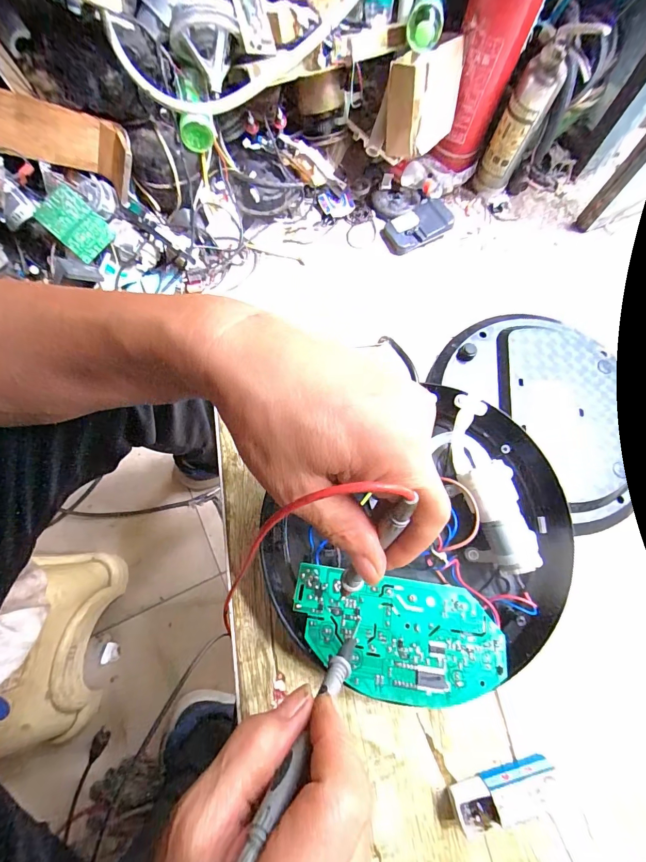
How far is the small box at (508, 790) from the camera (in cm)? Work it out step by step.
Endpoints: (454, 810), (556, 776)
Physical size ≈ 7.3 cm
Size in pixels = √((556 - 454)² + (810 - 776)²) = 108 px
Focal length ≈ 370 px
Distance = focal length × physical size / size in pixels = 370 × 7.3 / 108 = 25.0 cm
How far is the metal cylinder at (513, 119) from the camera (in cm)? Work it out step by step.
Endpoints: (561, 44), (480, 193)
Physical size ≈ 41.1 cm
Size in pixels = √((561 - 480)² + (193 - 44)²) = 170 px
Distance = focal length × physical size / size in pixels = 370 × 41.1 / 170 = 89.5 cm
